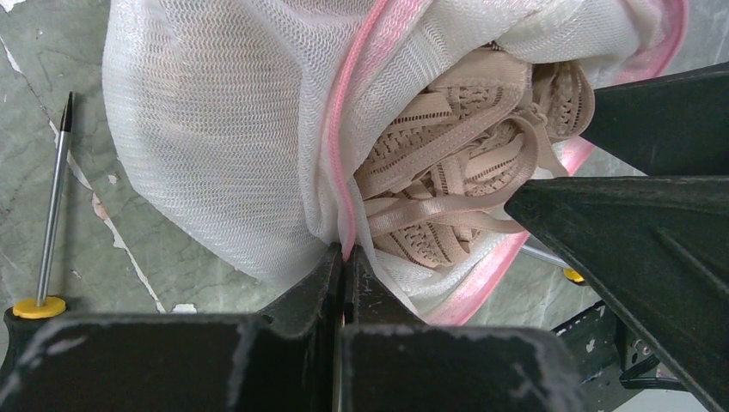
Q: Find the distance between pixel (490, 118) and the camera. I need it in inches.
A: 5.0 inches
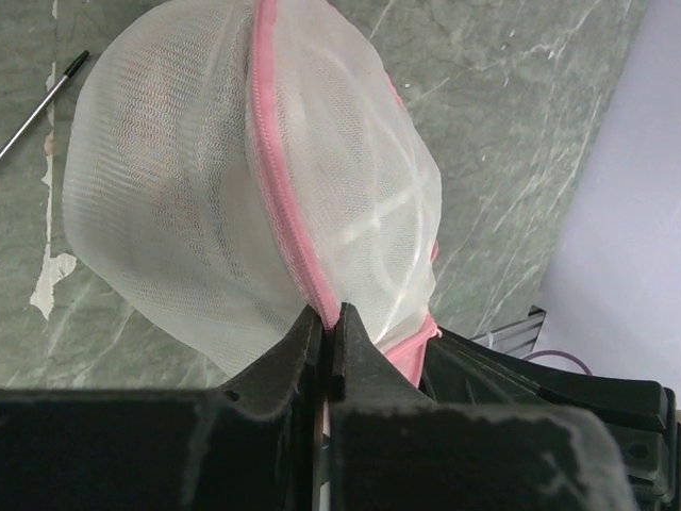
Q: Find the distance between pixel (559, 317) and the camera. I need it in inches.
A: 27.1 inches
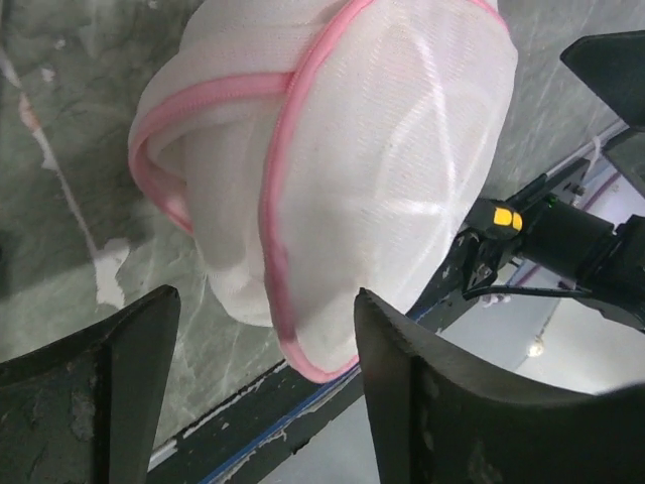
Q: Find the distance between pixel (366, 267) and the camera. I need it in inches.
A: 5.8 inches
